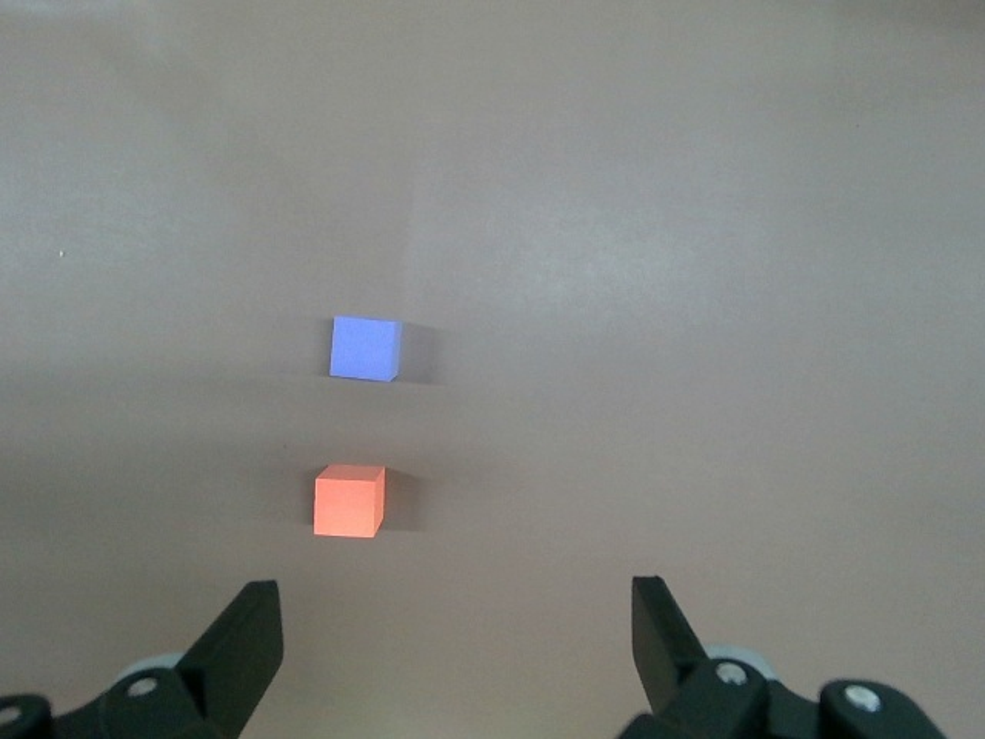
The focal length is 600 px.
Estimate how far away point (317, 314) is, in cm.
65.1
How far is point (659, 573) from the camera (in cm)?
68.9
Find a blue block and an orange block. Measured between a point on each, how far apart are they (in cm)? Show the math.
Blue block: at (363, 342), depth ≈ 59.6 cm
Orange block: at (350, 491), depth ≈ 61.5 cm
Gap in the image plane ≈ 15.4 cm
Depth gap = 61.5 - 59.6 = 1.9 cm
Total distance = √(gap in the image plane² + depth gap²) = √(15.4² + 1.9²) = 15.5 cm
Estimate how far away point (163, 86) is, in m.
0.621
